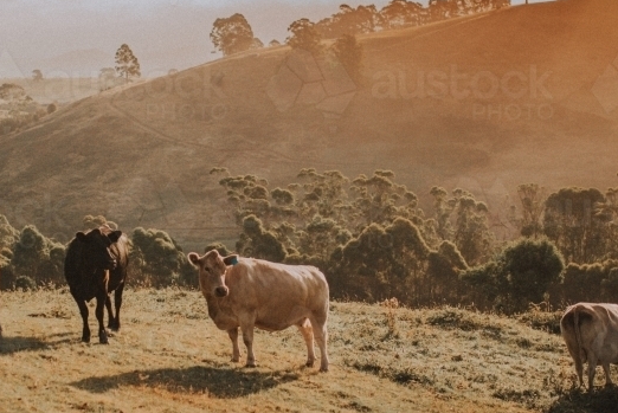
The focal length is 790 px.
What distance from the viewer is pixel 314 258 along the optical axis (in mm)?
58049

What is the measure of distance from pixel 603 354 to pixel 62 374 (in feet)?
44.1

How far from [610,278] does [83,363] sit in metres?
40.3

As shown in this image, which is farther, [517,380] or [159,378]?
[517,380]

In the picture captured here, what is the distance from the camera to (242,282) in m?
19.3

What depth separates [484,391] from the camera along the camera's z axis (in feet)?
70.0

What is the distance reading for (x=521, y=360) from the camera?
25.0 meters

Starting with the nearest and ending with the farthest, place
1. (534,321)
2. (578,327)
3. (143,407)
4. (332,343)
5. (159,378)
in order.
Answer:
(143,407), (159,378), (578,327), (332,343), (534,321)

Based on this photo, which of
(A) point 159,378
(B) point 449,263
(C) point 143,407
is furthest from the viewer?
(B) point 449,263

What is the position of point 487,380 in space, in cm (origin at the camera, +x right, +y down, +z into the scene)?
(476, 468, 2229)

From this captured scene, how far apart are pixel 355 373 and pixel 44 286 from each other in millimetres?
22021

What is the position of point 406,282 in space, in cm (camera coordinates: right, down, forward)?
(665, 519, 5604)

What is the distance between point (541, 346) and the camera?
27.3 meters

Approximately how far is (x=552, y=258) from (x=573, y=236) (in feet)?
93.5

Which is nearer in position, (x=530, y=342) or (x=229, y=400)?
(x=229, y=400)

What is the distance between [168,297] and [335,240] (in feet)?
112

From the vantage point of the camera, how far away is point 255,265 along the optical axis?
19870 mm

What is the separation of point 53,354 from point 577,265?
42707 millimetres

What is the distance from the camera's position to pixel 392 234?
55.0 m

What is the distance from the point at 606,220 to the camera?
7062cm

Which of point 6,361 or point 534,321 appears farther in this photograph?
point 534,321

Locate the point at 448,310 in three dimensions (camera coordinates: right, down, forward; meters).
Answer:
(5.31, 3.99, 31.53)

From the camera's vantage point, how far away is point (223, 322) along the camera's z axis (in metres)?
19.6
